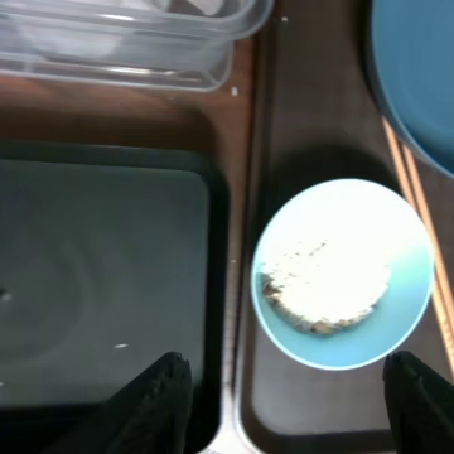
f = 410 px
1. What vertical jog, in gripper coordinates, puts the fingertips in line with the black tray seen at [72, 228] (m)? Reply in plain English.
The up/down offset of the black tray seen at [72, 228] from the tool axis, in the gripper's own frame, is 0.042 metres down.
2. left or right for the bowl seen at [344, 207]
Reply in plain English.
The side of the gripper that the bowl seen at [344, 207] is on is the right.
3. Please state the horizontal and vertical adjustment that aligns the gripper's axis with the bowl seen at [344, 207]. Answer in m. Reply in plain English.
To center the bowl seen at [344, 207] on the tool axis, the gripper moves 0.041 metres right and 0.036 metres down.
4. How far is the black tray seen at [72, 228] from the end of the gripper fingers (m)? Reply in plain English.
The black tray seen at [72, 228] is located 0.212 metres from the end effector's fingertips.
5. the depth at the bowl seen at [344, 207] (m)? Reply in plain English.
The distance between the lens and the bowl seen at [344, 207] is 0.274 metres.
